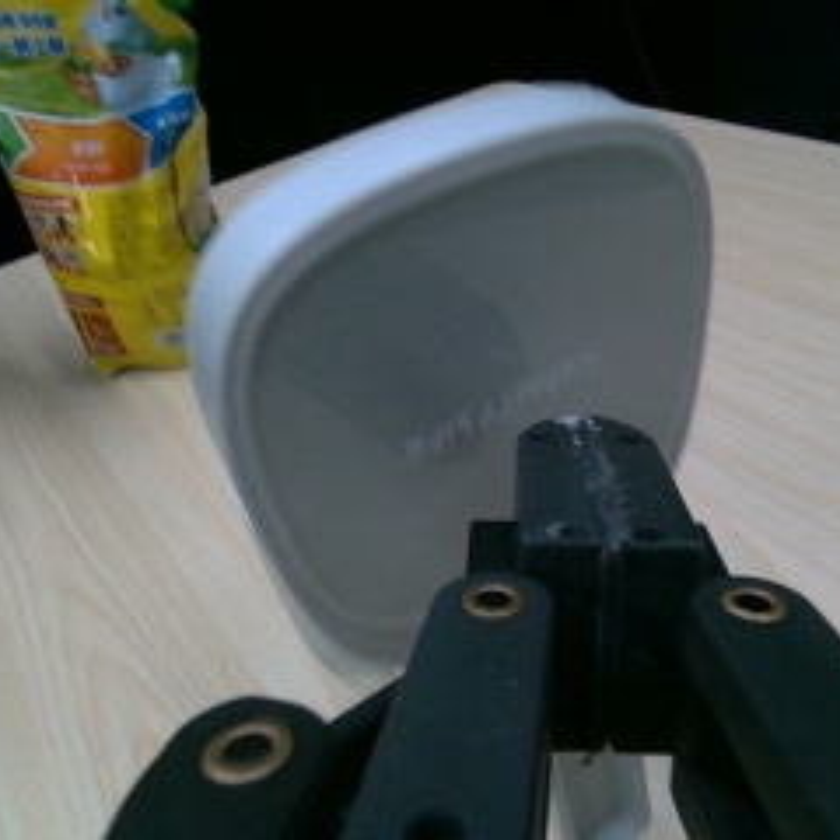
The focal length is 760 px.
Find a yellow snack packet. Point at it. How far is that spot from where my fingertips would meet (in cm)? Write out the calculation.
Where the fingertips would meet: at (562, 464), depth ≈ 11.2 cm
Yellow snack packet: at (68, 68), depth ≈ 30.8 cm
Forward = object depth - fingertip depth = 30.8 - 11.2 = 19.6 cm
Right of the fingertips ≈ -18.6 cm
Down from the fingertips ≈ -15.0 cm
Total distance = √(forward² + right² + down²) = √(19.6² + (-18.6)² + (-15.0)²) = 30.9 cm
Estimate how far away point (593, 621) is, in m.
0.078
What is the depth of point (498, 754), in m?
0.053
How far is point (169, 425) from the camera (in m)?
0.360
